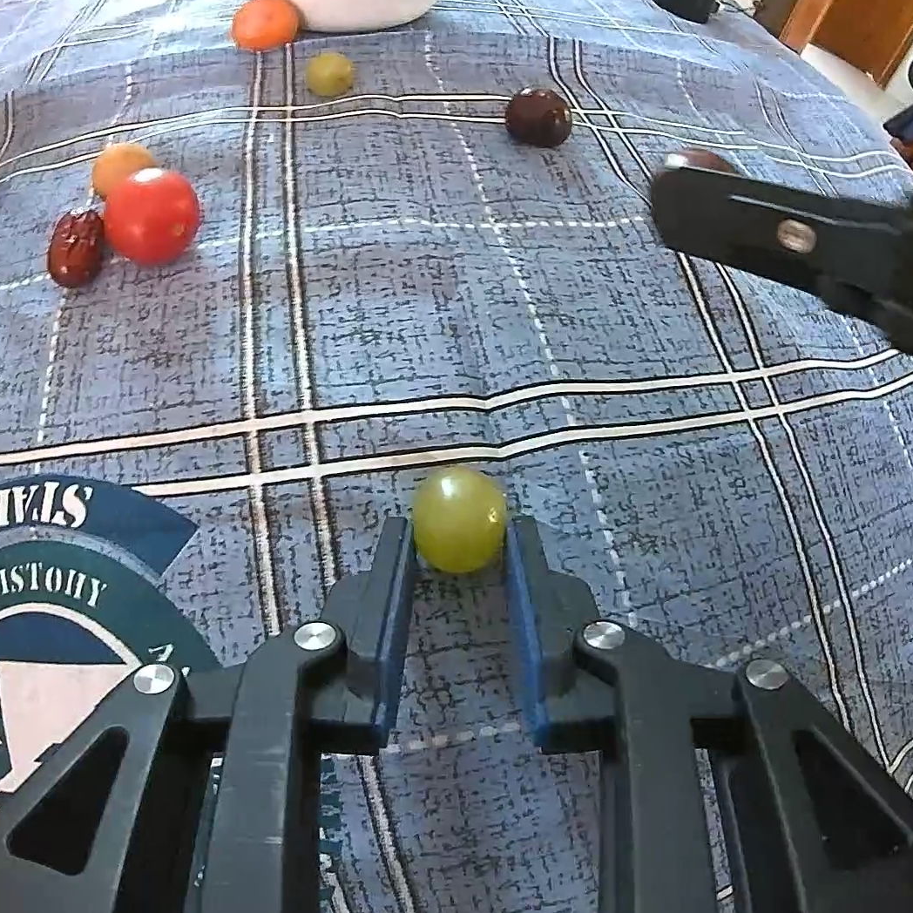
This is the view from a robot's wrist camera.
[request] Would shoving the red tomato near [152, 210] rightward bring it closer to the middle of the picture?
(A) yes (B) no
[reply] A
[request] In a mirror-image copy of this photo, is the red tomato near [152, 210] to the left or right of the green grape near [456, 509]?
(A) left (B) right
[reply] B
